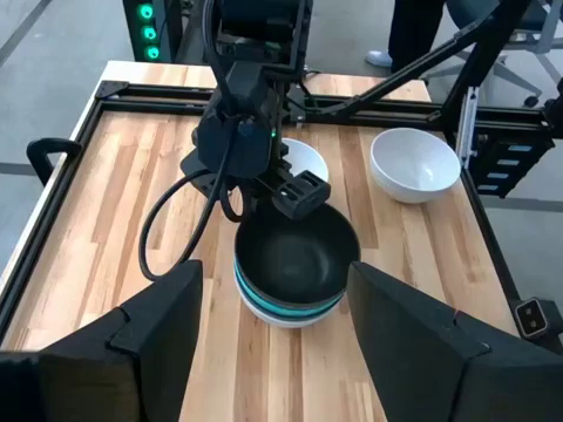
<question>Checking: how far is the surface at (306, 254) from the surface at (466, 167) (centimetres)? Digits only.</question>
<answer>47.8</answer>
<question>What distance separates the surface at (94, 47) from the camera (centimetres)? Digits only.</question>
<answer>251.7</answer>
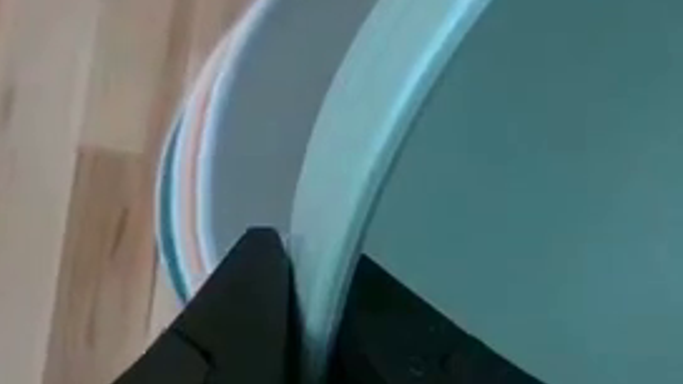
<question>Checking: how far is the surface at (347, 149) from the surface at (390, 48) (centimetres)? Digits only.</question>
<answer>1.2</answer>
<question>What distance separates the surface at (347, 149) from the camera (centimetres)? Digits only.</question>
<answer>9.1</answer>
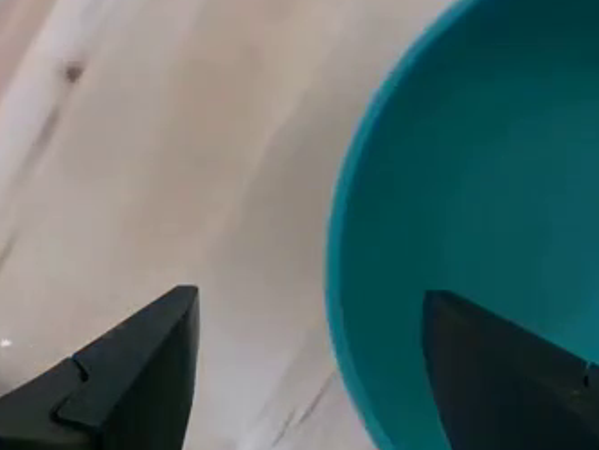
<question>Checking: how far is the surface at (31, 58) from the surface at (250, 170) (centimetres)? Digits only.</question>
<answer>8.6</answer>
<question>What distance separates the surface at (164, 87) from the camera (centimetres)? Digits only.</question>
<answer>19.8</answer>
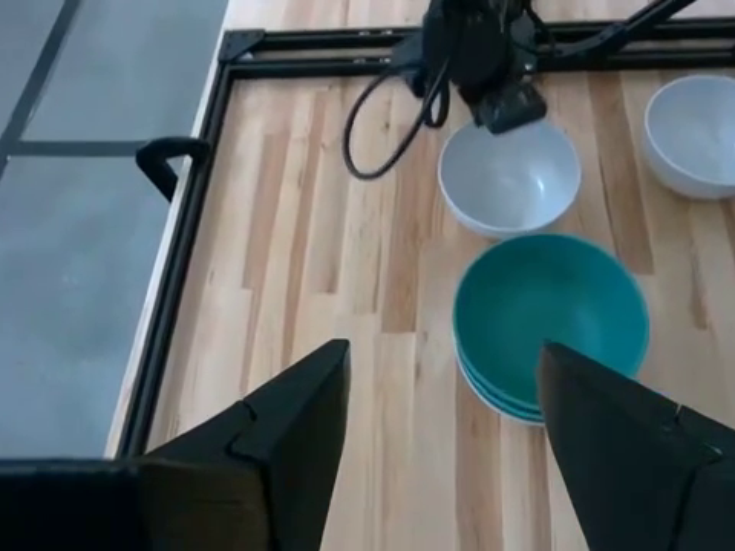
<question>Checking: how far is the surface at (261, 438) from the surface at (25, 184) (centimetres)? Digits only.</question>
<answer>226.5</answer>
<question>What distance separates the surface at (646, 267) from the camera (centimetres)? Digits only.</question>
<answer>53.9</answer>
